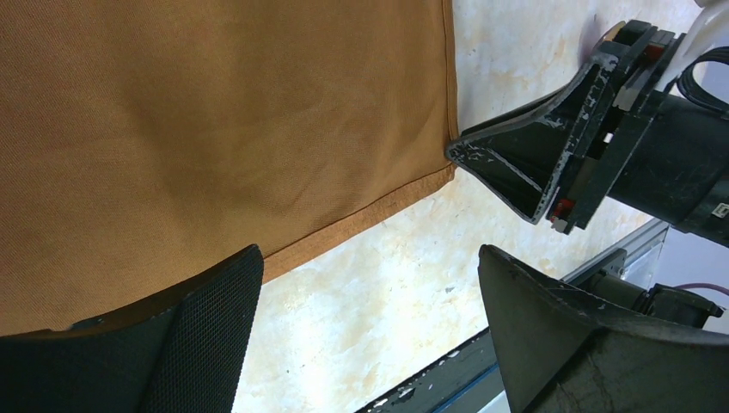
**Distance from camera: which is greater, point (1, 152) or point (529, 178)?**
point (529, 178)

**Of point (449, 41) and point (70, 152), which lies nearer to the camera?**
point (70, 152)

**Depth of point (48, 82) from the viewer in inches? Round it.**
5

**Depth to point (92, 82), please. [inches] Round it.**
6

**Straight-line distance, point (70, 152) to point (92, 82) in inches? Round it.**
1

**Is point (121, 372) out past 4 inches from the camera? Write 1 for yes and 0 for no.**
0

